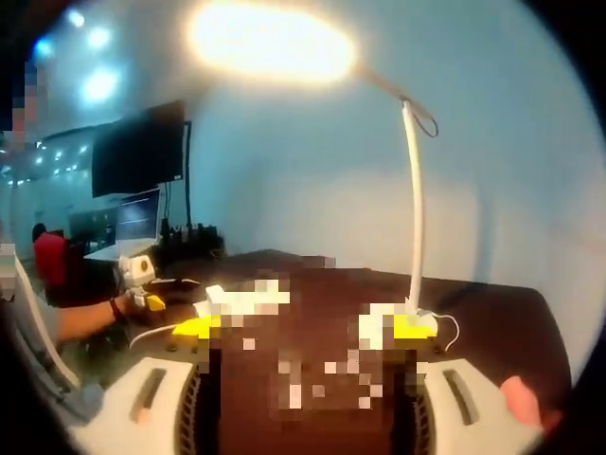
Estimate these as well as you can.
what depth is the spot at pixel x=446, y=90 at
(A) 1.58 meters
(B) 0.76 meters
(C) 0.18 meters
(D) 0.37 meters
D
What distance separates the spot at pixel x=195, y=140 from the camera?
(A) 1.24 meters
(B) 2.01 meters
B
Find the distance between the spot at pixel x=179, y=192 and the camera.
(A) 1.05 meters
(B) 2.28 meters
B
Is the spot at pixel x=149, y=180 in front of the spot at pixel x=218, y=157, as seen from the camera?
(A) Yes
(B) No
A
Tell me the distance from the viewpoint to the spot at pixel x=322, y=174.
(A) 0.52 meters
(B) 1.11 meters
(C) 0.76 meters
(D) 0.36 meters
C
